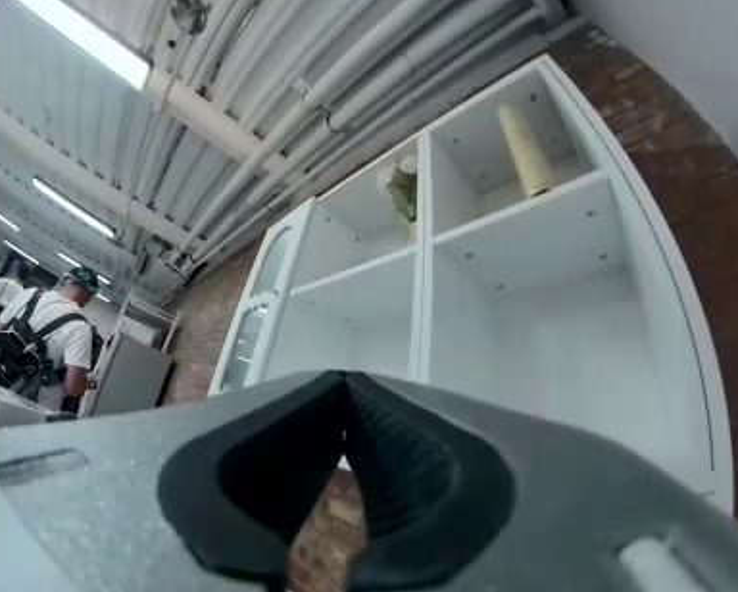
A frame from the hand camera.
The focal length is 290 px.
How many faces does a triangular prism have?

A triangular prism has five faces: two triangles and three quadrilaterals.

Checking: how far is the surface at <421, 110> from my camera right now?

Depth: 120.6cm.

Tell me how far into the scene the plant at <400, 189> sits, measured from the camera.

Maybe 61.7cm.

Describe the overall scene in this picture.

A gripper with black fingers is in front of a tall white shelf unit that stands against a brick wall. The shelves are mostly empty, apart from a pale yellow cylinder and a plant with white flowers. On the left, a person in a white shirt and dark cap stands under a ceiling with exposed pipes and long lights.

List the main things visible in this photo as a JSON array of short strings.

["white shelf unit", "yellowish cylinder", "plant with white flowers", "person with a backpack or harness", "brick wall", "ceiling lights", "ceiling pipes", "black gripper fingers"]

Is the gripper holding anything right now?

No, nothing visible

